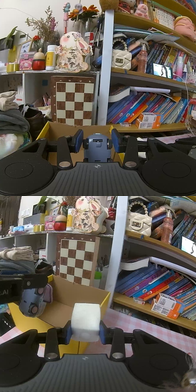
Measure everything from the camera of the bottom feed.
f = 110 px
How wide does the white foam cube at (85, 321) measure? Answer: about 3.4 centimetres
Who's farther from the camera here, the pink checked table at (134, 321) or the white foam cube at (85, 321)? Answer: the pink checked table
